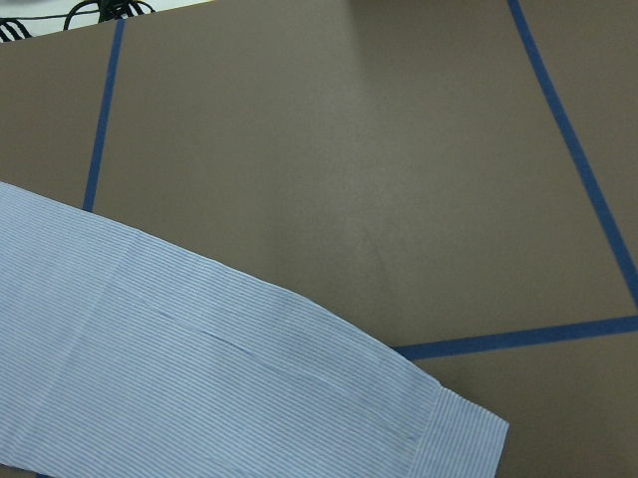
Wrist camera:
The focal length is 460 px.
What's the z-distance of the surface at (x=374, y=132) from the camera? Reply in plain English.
Its depth is about 38.6 centimetres.
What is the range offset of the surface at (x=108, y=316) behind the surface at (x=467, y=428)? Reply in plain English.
Around 6.8 centimetres deeper.
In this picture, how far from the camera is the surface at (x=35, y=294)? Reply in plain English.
It's roughly 36.3 centimetres from the lens.
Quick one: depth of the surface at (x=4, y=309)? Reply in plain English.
Its depth is about 36.1 centimetres.
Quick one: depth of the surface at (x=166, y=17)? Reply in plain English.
The camera is 49.6 centimetres from the surface at (x=166, y=17).
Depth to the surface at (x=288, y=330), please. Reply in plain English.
The surface at (x=288, y=330) sits about 31.9 centimetres away.
